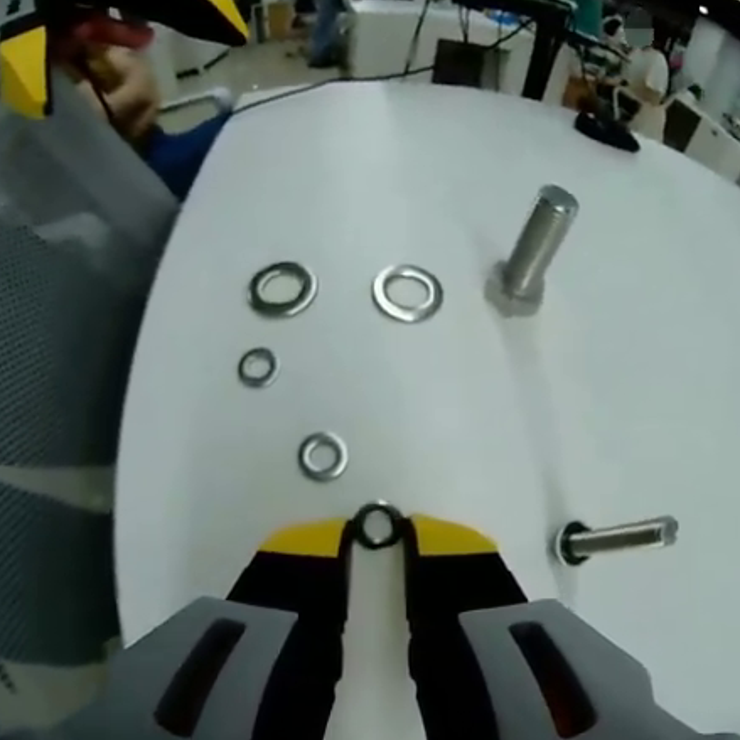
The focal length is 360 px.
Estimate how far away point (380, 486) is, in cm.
13.1
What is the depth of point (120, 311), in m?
0.20
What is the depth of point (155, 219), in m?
0.22
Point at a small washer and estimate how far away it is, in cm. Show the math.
Pixel: (422, 312)
Edges: (373, 294), (442, 294)
Apparent size = 442 − 373 = 69 px
Actual size ≈ 3.5 cm
Depth = focal length × actual size / apparent size = 360 × 3.5 / 69 = 18.3 cm
